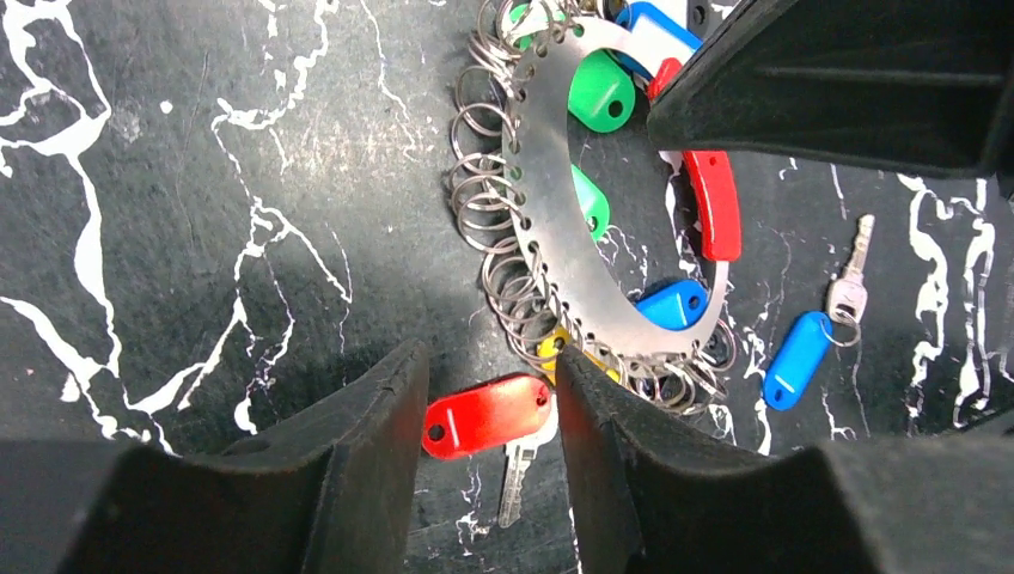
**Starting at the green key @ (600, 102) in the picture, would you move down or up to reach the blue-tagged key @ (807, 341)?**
down

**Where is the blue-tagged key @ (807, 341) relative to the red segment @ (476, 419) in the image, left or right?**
right

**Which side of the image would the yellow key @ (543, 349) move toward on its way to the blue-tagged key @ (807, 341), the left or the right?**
right

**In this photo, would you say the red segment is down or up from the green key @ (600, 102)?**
down

